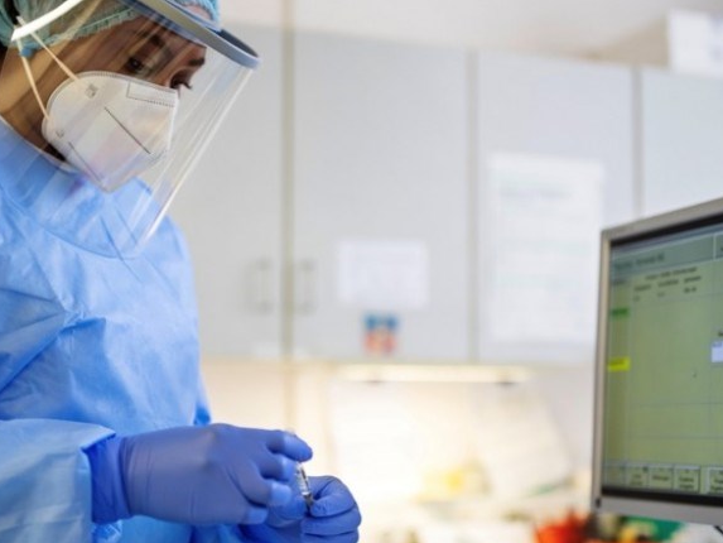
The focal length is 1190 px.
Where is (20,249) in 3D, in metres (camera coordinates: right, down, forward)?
(-0.35, -0.02, 1.23)

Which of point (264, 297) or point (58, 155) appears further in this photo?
point (264, 297)

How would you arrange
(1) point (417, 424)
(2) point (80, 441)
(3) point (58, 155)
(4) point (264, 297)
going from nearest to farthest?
(2) point (80, 441) → (3) point (58, 155) → (4) point (264, 297) → (1) point (417, 424)

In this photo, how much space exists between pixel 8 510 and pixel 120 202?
0.45 meters

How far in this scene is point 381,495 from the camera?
316cm

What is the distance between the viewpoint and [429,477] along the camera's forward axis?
3278mm

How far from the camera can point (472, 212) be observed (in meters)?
3.03

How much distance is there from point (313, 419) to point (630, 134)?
1.14 metres

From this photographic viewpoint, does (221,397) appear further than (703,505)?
Yes

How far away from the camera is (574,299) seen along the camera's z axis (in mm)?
3101

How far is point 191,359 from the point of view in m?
1.44

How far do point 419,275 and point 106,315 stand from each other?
1723 mm

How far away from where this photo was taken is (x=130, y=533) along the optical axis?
1272mm

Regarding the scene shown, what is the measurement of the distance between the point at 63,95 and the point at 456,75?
1916 millimetres

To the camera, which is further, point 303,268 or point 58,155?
point 303,268

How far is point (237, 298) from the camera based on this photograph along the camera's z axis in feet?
9.07

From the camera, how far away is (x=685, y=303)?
1389mm

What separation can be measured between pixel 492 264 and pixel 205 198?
2.51 ft

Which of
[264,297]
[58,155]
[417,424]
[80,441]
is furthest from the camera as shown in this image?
[417,424]

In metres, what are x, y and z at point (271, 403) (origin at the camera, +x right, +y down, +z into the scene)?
(-0.24, 0.35, 3.16)

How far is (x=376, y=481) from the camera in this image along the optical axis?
3171 millimetres

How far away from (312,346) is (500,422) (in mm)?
774

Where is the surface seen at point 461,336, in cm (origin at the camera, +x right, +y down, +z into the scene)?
(25, 16, 299)
